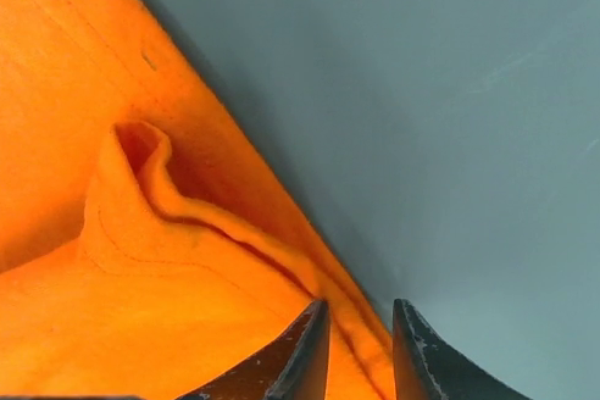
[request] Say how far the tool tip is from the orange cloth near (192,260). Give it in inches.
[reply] Approx. 2.0 inches
